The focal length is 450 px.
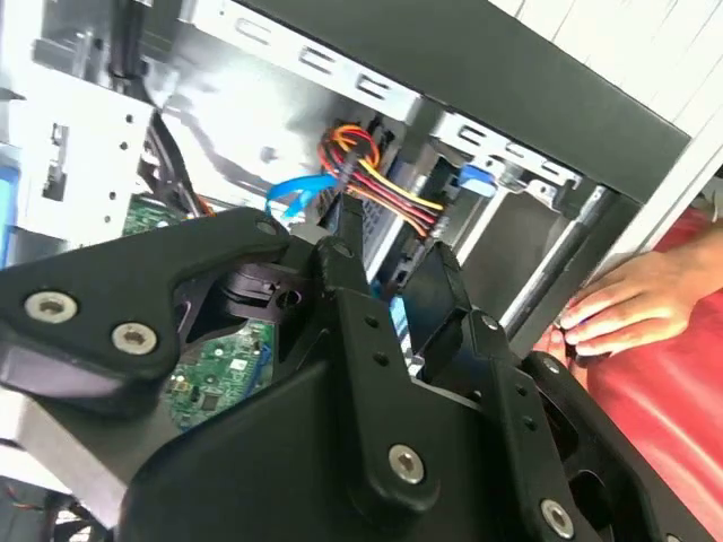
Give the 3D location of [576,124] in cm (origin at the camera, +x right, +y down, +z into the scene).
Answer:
(9.1, -6.0, 18.7)

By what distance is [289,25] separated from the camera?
14.2 centimetres

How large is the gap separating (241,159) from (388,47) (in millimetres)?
207

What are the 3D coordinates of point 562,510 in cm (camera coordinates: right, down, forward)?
(3.2, 3.8, 6.9)

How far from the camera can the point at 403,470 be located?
0.210ft

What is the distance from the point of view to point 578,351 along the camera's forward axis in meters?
0.487

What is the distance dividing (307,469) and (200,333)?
5.1 cm

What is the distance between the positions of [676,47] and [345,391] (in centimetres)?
44.3

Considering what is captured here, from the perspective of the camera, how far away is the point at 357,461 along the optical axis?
6.4cm

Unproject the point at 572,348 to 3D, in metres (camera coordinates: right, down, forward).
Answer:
(0.241, 0.092, 0.505)

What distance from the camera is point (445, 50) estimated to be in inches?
6.22

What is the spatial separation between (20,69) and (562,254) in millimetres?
238

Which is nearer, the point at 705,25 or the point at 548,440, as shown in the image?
the point at 548,440

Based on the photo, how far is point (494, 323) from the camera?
127 millimetres

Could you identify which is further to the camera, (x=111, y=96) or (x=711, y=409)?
(x=711, y=409)

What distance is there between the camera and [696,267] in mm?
488

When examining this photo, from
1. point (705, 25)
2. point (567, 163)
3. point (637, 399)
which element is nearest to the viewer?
point (567, 163)

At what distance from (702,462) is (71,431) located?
691 mm

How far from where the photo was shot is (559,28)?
0.337 metres

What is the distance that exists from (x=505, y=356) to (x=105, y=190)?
0.150m

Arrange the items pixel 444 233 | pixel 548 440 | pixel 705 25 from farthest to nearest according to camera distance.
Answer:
pixel 705 25 → pixel 444 233 → pixel 548 440

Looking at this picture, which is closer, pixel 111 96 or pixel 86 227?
pixel 111 96

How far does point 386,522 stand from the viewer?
6.1cm
